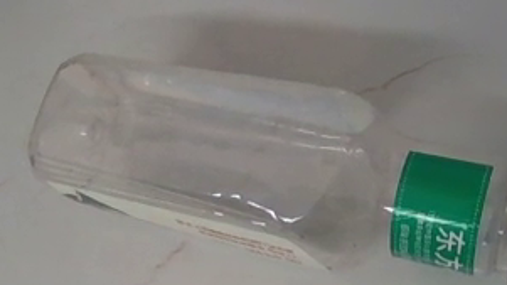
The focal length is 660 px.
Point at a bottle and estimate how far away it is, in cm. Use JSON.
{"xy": [278, 169], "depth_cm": 23.3}
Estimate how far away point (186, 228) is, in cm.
24.9
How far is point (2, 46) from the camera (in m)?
0.406
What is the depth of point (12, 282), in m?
0.333
